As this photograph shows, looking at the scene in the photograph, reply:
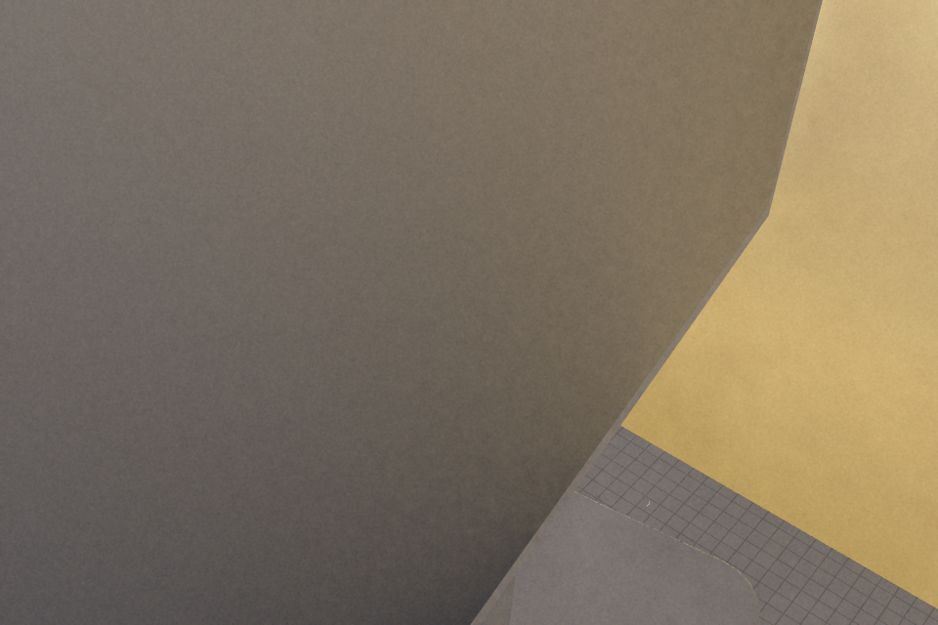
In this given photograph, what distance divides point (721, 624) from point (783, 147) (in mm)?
238

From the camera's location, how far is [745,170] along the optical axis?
55.1 centimetres

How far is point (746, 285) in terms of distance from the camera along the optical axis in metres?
0.697

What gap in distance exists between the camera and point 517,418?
15.42 inches

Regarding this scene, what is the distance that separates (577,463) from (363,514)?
7.34 inches

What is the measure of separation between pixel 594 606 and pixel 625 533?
4.4 cm

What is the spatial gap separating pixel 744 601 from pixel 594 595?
0.216ft

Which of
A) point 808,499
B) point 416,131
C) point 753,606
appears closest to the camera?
point 416,131

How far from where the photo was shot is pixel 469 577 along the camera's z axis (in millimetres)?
410

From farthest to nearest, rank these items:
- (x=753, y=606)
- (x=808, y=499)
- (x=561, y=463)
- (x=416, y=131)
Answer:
(x=808, y=499) → (x=753, y=606) → (x=561, y=463) → (x=416, y=131)

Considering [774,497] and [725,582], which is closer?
[725,582]

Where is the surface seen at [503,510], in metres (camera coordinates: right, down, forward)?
(0.012, 0.067, 0.416)

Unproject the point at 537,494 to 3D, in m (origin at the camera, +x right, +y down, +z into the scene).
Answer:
(0.025, 0.067, 0.447)

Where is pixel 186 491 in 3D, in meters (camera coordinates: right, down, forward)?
(-0.053, 0.034, 0.229)

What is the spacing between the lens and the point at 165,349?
0.206 m

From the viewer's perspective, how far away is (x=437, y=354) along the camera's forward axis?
313 millimetres

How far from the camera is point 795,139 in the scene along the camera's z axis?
627 mm

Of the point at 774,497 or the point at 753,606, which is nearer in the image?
the point at 753,606

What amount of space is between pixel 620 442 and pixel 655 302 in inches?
5.60

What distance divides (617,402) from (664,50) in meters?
0.167

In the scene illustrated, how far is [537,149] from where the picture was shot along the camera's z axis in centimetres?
32.1

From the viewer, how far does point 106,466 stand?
0.204m

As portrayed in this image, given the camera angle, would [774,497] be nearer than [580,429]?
No
